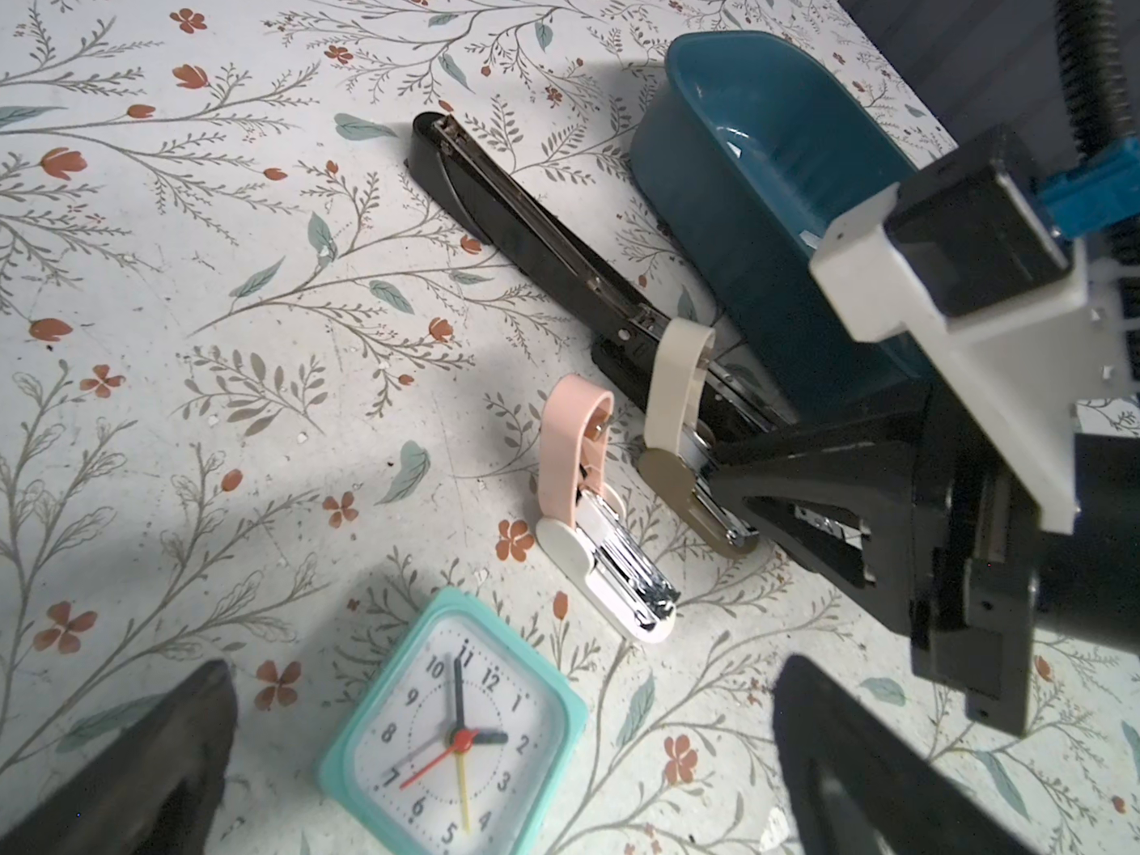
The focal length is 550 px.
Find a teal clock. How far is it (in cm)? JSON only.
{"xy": [446, 759], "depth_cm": 15.9}
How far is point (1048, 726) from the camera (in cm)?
27.2
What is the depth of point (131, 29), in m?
0.265
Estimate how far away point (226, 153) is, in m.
0.252
